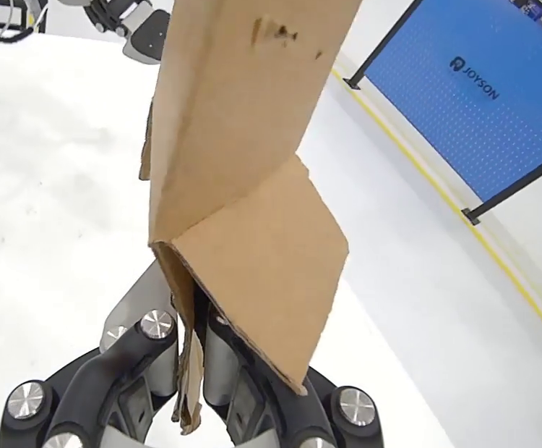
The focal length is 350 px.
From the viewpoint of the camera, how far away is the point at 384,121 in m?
2.93

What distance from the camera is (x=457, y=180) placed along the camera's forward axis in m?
2.71

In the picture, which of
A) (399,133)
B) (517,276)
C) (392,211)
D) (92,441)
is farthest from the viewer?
(399,133)

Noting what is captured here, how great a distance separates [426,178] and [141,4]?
2.71m

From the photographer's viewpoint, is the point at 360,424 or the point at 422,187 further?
the point at 422,187

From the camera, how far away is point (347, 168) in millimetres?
2199

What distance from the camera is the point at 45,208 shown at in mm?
359

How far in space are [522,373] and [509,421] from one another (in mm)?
354

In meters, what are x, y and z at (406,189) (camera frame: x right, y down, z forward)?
(0.844, -0.194, 2.422)

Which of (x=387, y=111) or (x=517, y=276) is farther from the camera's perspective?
(x=387, y=111)

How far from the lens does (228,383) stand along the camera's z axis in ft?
0.29

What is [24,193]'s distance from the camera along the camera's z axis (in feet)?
1.16

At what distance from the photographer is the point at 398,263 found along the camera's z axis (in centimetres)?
188.4

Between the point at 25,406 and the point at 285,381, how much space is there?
0.05m

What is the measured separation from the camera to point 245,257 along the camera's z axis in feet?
0.27

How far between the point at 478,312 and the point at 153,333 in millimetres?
2279

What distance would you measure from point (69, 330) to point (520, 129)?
2767 millimetres

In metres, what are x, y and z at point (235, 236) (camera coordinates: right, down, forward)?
(-0.009, 0.004, 0.084)

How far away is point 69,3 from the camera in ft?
0.83

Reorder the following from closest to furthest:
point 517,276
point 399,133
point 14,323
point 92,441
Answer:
point 92,441 → point 14,323 → point 517,276 → point 399,133

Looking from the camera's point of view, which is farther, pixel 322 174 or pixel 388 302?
pixel 322 174

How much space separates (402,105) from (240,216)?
302.4 cm

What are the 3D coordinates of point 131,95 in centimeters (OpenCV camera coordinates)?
(-23.4, -20.7, 54.8)
